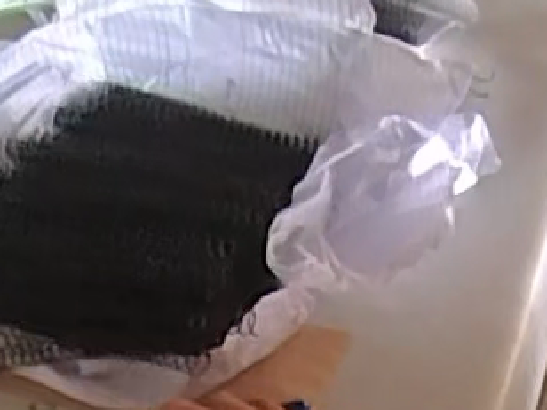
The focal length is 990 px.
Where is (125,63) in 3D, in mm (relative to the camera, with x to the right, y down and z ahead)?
(-92, -89, 634)

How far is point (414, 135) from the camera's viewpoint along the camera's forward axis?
558 mm

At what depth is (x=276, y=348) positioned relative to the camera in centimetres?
51.3

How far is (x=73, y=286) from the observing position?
51.4cm

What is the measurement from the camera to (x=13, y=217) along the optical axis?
531 millimetres

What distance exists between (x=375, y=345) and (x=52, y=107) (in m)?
0.25

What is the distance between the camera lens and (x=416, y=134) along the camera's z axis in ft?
1.83

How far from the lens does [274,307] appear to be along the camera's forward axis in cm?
49.4

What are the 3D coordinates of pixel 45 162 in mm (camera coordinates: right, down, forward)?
(-124, -24, 560)

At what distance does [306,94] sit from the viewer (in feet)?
2.04

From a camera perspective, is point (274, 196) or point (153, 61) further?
point (153, 61)

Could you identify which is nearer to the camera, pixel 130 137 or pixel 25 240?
pixel 25 240

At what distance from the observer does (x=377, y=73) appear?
0.59m

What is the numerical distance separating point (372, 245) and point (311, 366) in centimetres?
9.1

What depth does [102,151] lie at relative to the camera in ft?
1.86

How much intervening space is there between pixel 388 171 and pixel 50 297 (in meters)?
0.19

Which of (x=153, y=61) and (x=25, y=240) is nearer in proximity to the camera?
(x=25, y=240)

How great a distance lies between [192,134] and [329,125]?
8.5 cm

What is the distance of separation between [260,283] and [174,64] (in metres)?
0.19

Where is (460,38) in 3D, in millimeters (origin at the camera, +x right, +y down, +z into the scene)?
(139, -124, 727)

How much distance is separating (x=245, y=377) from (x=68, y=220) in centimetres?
12.2
